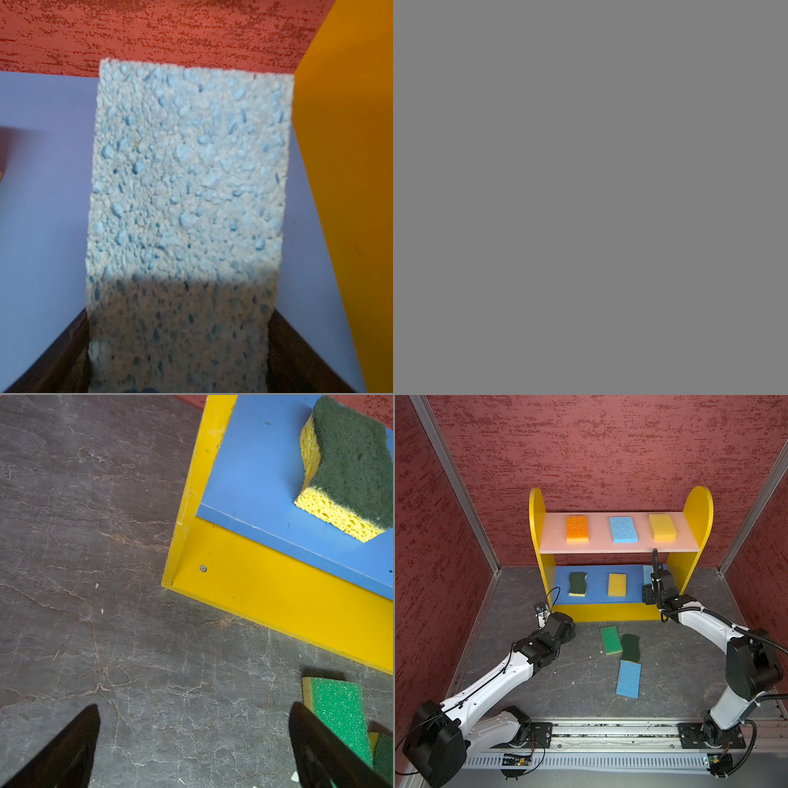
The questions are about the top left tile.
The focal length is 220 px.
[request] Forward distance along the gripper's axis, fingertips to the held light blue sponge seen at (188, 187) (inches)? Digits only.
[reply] 0.2
